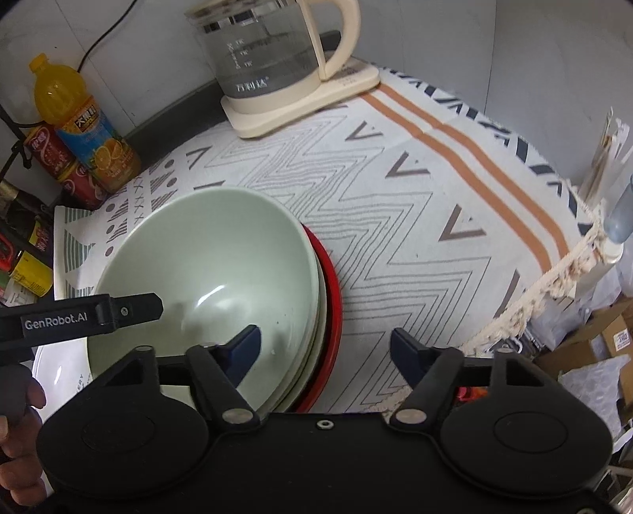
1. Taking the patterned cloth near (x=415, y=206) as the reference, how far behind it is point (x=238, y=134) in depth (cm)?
9.6 cm
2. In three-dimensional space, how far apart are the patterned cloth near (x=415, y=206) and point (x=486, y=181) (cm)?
8.8 cm
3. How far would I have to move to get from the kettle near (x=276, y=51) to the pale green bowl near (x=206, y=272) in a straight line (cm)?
28.1 cm
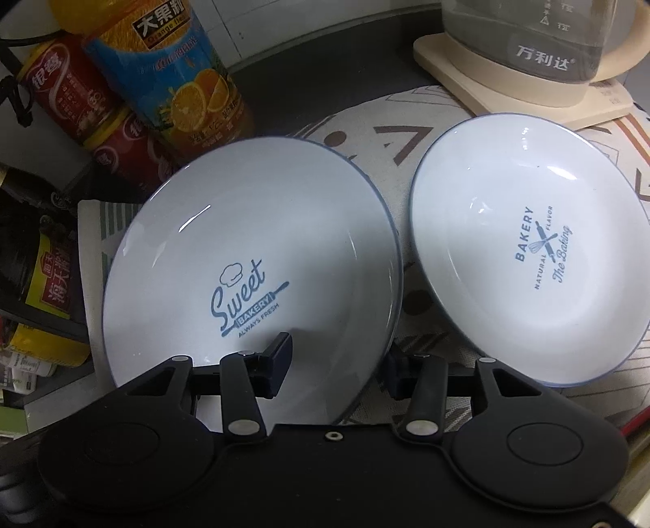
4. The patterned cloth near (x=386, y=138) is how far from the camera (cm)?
21.9 cm
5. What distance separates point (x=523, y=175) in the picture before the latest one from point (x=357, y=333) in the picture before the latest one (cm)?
24.5 cm
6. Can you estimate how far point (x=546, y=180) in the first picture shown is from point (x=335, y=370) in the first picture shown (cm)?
29.4 cm
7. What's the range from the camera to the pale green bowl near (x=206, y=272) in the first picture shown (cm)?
19.0 cm
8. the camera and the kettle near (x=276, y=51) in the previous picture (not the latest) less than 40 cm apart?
yes
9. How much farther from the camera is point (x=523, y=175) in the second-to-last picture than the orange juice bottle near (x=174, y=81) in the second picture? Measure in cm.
9.9 cm
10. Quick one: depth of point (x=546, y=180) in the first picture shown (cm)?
24.7 cm
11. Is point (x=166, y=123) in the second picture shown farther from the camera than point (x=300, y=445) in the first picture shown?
yes
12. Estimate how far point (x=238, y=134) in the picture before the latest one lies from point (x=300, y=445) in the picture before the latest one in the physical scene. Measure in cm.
39.5 cm
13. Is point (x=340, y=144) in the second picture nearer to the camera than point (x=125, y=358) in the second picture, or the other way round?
point (x=125, y=358) in the second picture
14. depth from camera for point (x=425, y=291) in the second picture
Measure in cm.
17.4 cm
